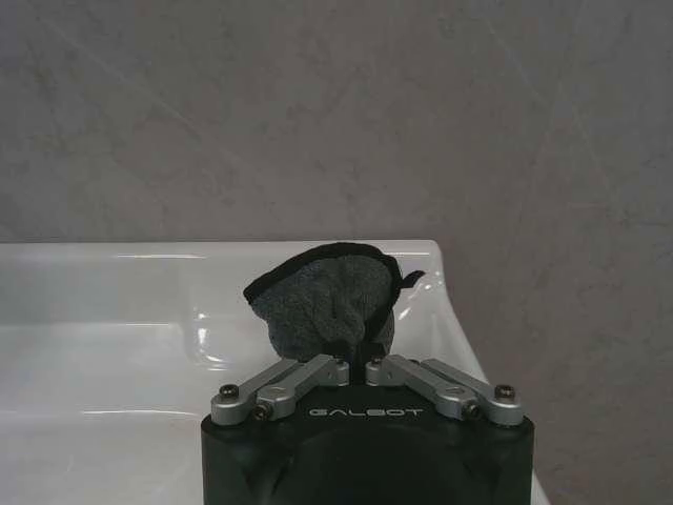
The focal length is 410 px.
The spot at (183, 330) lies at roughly 35.2 cm from the camera.
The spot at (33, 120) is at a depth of 30.3 cm.
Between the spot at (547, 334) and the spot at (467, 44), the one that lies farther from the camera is the spot at (547, 334).
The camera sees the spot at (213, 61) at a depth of 28.9 cm.
